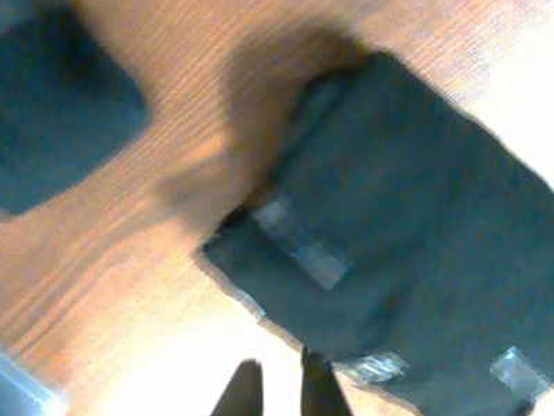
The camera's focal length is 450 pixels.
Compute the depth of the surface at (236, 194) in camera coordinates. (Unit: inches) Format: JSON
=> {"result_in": 9.3}
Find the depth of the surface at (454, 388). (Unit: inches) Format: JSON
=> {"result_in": 8.3}
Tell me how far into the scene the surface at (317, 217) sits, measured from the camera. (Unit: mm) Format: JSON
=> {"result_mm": 190}
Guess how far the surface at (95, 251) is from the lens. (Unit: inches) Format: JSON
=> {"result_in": 10.4}
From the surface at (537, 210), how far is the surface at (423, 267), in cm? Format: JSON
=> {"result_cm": 4.9}
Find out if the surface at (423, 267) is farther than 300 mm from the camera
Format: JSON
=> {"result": false}
